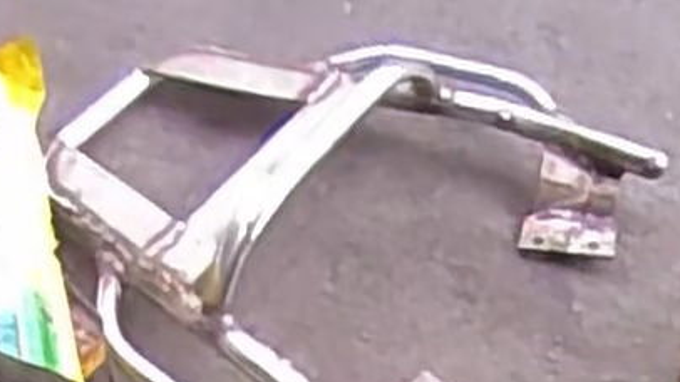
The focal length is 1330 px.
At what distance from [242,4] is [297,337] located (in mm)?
431

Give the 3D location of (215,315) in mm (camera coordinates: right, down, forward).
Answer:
(-78, 78, 842)

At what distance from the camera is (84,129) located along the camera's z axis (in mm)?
1061

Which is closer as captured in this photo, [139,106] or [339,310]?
[339,310]

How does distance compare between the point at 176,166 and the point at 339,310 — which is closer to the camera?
the point at 339,310

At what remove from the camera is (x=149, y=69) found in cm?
105.5

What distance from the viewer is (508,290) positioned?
0.922 metres

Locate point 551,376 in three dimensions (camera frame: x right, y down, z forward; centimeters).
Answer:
(14.0, 12.2, 87.5)

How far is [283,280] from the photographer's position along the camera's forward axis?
928mm

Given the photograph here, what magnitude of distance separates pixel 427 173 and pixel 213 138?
164 mm

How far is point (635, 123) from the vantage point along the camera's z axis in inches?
40.61

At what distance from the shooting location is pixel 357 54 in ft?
3.459

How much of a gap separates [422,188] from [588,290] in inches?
6.26

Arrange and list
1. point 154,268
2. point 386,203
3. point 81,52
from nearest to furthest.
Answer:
point 154,268
point 386,203
point 81,52

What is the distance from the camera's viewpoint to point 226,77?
1.036 meters

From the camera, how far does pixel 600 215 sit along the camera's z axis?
0.978 m

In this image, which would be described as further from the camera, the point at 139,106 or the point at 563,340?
the point at 139,106

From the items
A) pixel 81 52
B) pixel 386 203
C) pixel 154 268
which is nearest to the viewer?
pixel 154 268

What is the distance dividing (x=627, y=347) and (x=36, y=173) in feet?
1.338

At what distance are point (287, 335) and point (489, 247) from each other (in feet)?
0.603

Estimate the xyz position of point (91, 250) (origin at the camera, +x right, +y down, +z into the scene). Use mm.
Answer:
(-165, 40, 894)

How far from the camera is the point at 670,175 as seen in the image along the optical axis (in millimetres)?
994

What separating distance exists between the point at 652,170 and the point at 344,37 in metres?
0.301
